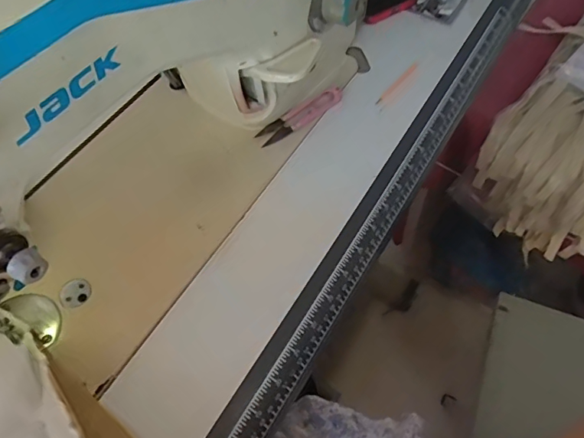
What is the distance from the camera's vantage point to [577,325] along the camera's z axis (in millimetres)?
638

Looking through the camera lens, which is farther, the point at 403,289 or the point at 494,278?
the point at 403,289

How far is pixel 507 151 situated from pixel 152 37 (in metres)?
0.56

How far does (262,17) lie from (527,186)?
1.612ft

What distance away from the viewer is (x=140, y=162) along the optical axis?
49.0cm

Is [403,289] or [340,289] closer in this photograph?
[340,289]

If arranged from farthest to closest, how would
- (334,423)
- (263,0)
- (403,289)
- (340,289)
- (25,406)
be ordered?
(403,289) > (334,423) > (340,289) > (263,0) > (25,406)

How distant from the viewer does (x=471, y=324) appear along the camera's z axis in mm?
1105

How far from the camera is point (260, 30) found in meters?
0.38

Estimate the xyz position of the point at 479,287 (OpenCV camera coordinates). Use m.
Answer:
(0.413, 0.151, 1.061)

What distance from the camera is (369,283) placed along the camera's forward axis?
1162 millimetres

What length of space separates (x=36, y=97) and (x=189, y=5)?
109 millimetres

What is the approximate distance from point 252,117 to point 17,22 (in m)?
0.26

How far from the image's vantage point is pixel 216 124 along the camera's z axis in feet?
1.65

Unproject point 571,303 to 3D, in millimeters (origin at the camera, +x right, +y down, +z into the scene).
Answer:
(580, 176, 991)

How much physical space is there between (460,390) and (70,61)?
3.793 ft

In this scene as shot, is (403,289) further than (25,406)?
Yes

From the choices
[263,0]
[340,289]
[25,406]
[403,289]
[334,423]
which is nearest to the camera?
[25,406]

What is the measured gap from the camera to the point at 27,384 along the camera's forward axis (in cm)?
33.5

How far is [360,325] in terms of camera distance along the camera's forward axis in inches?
47.14

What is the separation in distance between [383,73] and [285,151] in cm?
14.7

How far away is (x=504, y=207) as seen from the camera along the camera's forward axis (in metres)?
0.75

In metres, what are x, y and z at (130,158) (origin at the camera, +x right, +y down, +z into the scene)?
(-0.159, -0.060, 0.493)
